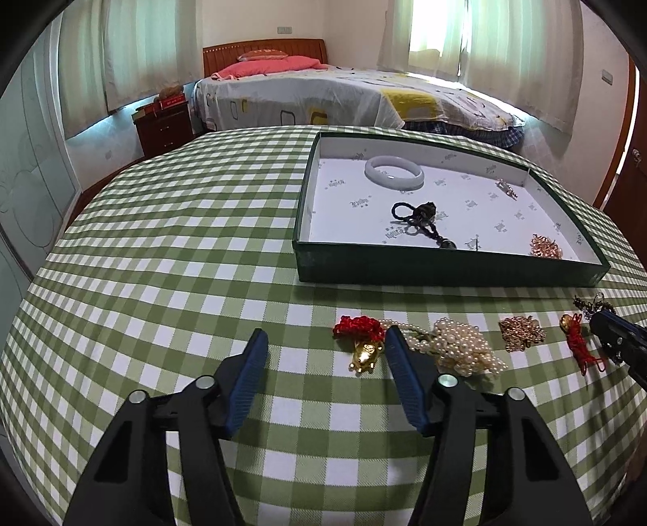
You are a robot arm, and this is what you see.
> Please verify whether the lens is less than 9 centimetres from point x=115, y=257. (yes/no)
no
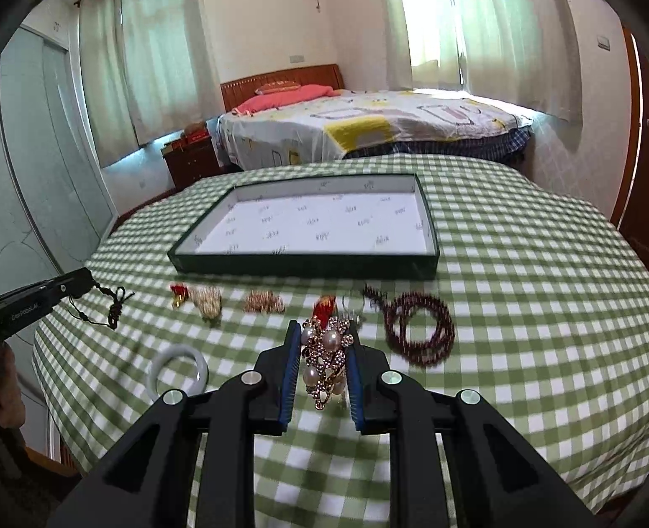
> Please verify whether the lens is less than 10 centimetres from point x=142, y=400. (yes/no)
no
